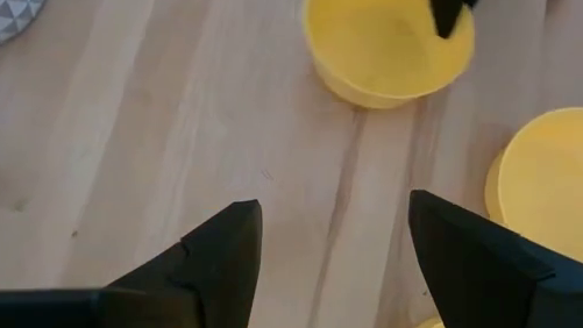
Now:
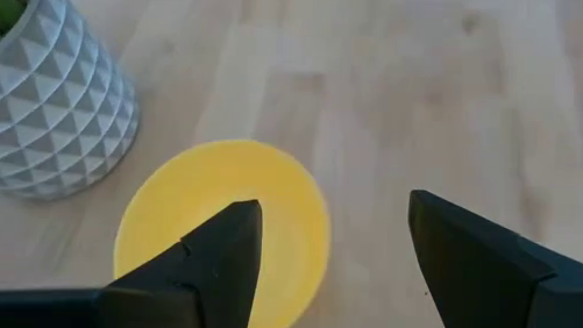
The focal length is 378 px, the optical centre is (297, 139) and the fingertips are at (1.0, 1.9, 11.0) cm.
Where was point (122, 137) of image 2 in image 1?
[29, 1]
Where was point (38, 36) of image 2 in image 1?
out of view
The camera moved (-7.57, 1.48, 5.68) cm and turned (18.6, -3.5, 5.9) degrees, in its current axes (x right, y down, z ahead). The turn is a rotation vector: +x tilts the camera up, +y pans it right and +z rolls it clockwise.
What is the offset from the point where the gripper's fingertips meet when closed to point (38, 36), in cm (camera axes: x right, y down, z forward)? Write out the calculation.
Match in image 1: out of view, so can't triangulate
Depth by eye ≈ 19.5 cm
Right of the camera ≈ -13.5 cm
Down from the camera ≈ -5.4 cm
Offset = (right, down, depth) − fingertips = (-13.5, -5.4, 19.5) − (1.0, 1.9, 11.0) = (-14.5, -7.3, 8.5) cm
Is that point where the fingertips would close? no
